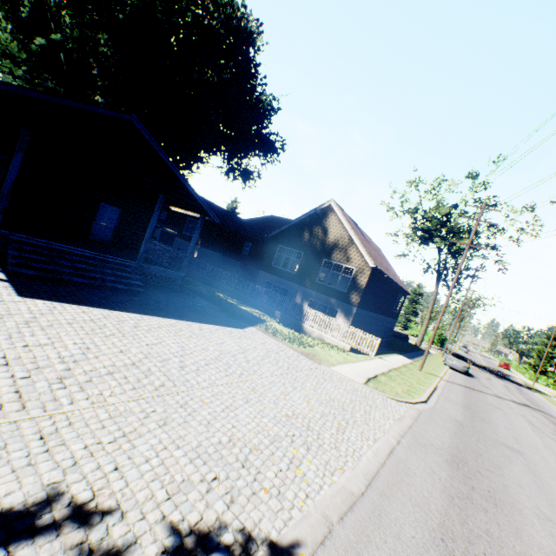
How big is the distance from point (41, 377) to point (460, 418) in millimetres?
13882

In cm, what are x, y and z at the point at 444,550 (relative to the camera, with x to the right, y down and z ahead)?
(248, 406, 414)

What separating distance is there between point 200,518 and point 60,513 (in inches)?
55.6

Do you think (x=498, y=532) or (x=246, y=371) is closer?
(x=498, y=532)

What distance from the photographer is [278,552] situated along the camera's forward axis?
10.5 ft

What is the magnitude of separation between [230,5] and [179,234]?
23.2 m

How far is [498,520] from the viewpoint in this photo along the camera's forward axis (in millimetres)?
5359

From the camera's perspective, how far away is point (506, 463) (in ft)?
27.5

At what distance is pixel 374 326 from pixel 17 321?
2566 cm

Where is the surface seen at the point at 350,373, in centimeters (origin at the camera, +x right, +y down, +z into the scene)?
(300, 398, 1152)

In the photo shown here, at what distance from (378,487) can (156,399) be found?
14.3ft

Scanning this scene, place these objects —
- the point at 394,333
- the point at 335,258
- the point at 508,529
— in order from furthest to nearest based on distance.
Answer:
the point at 394,333 → the point at 335,258 → the point at 508,529

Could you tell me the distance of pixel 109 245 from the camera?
16188 mm

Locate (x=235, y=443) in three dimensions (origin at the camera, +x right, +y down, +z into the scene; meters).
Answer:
(-0.71, 2.79, 4.69)

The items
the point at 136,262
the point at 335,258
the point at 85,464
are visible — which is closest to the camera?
the point at 85,464

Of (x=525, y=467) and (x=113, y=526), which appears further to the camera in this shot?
(x=525, y=467)

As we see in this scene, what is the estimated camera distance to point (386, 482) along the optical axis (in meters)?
5.24

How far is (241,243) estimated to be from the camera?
118ft

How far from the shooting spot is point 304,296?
23.8m

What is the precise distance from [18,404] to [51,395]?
1.38ft

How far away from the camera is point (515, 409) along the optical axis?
58.9 feet

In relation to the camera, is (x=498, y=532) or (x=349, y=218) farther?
(x=349, y=218)

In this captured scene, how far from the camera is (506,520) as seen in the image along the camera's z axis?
5465 mm
